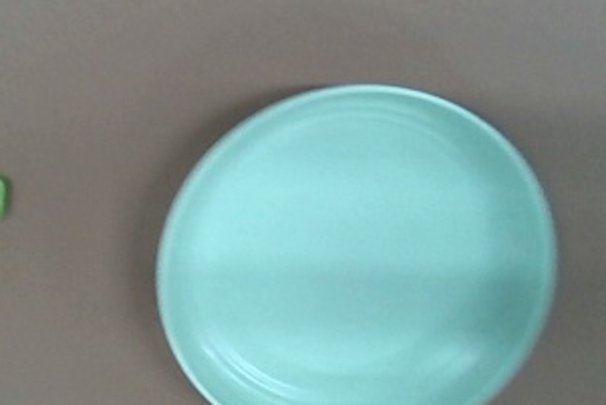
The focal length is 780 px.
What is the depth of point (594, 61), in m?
0.39
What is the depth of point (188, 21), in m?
0.38
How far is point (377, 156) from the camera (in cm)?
39.4
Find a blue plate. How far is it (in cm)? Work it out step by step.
Position in the image: (355, 258)
Opposite edges: (158, 268), (554, 268)
Size in pixels = 554 − 158 = 396 px
Physical size ≈ 19.9 cm
Distance = focal length × physical size ÷ size in pixels = 780 × 19.9 ÷ 396 = 39.2 cm
